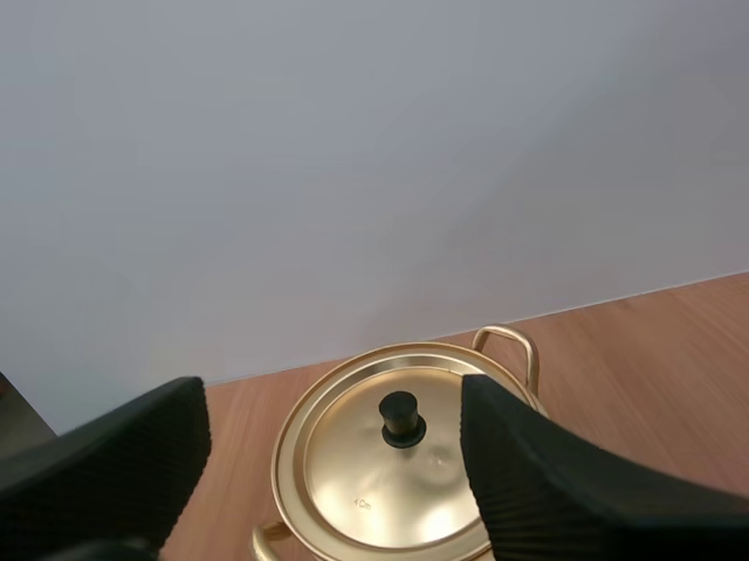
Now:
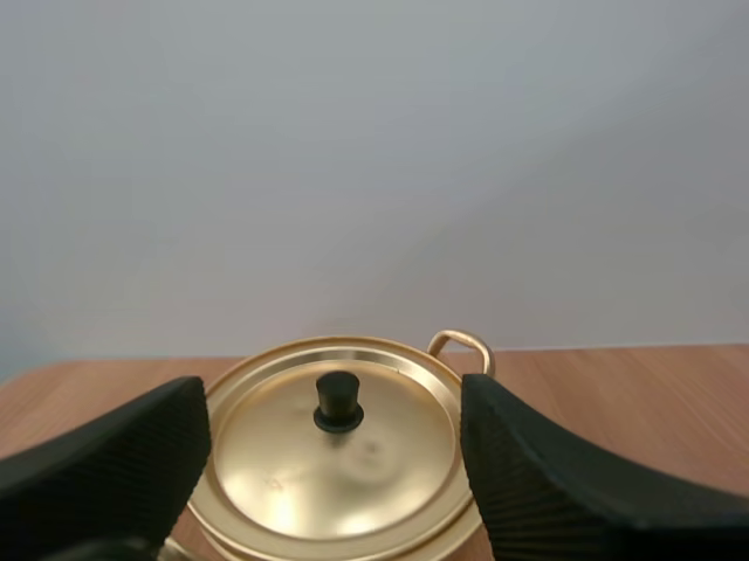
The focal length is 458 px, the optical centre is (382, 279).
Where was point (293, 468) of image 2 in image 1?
[373, 486]
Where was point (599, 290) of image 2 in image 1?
[635, 240]
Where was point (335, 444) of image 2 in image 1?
[406, 459]
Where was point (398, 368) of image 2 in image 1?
[449, 368]
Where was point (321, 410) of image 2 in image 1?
[387, 429]
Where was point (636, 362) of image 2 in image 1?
[680, 306]
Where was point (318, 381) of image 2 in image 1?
[380, 404]
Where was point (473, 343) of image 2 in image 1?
[513, 335]
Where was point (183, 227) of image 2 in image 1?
[226, 259]
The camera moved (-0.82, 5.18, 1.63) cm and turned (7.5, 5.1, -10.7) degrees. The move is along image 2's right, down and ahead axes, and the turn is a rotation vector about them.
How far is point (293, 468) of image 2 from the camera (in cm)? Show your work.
Match in image 1: (373, 486)
Lens distortion: small
Without the rotation = (373, 486) rotated by (-7.5, -5.1, 10.7) degrees = (283, 556)
Disparity in y = 556 − 468 = 88 px
Pixels from centre = 556 − 279 = 277 px
Depth = (focal length × move down − pixels from centre × move ahead) ÷ disparity = (458 × 5.18 − 277 × 1.63) ÷ 88 = (2372.44 − 451.51) ÷ 88 = 1920.93 ÷ 88 = 21.8 cm
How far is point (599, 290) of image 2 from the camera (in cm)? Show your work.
Match in image 1: (635, 240)
Lens distortion: small
Without the rotation = (635, 240) rotated by (-7.5, -5.1, 10.7) degrees = (582, 342)
Disparity in y = 342 − 290 = 52 px
Pixels from centre = 342 − 279 = 63 px
Depth = (focal length × move down − pixels from centre × move ahead) ÷ disparity = (458 × 5.18 − 63 × 1.63) ÷ 52 = (2372.44 − 102.69) ÷ 52 = 2269.75 ÷ 52 = 43.6 cm
